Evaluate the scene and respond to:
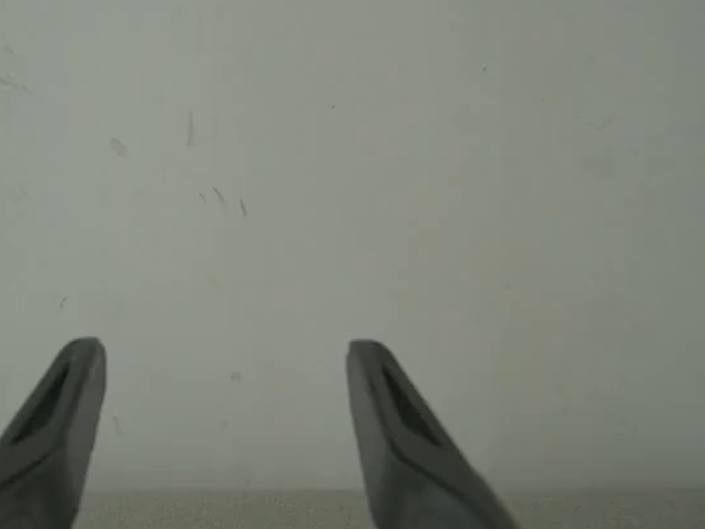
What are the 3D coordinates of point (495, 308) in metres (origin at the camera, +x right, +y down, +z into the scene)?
(0.109, 0.035, 0.533)

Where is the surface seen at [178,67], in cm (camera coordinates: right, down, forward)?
(-13.5, -15.3, 48.1)

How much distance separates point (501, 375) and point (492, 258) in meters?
0.100

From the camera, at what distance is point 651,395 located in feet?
1.811

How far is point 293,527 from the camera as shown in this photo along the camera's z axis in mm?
406

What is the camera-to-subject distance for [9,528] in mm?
67

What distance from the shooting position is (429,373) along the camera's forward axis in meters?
0.550

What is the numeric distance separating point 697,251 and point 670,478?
19.3 cm

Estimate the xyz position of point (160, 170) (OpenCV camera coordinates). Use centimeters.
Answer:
(-15.7, -7.7, 50.3)

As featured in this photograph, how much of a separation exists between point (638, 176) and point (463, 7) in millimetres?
175

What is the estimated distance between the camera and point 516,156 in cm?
49.8

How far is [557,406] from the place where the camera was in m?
0.557

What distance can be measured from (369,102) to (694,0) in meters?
0.220

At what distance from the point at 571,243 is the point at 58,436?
0.482 meters

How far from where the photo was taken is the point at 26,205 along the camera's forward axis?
0.513m

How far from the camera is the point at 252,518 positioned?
414mm

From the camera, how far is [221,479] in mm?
586

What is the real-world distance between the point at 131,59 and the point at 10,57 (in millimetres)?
104
